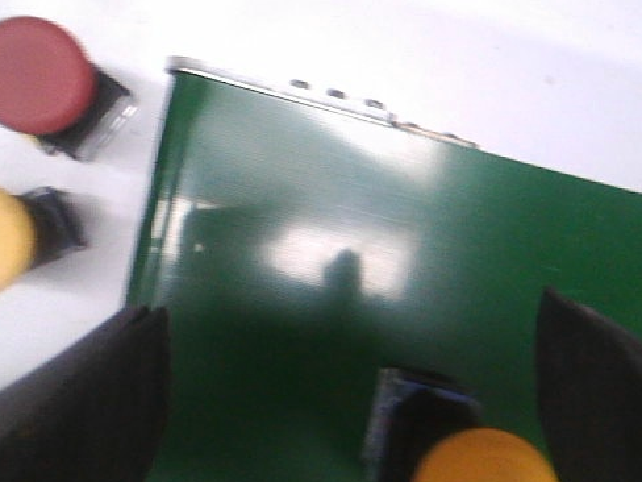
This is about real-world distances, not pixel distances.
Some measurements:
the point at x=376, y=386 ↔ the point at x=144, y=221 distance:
10 cm
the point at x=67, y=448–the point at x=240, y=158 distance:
15 cm
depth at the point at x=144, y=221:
23 cm
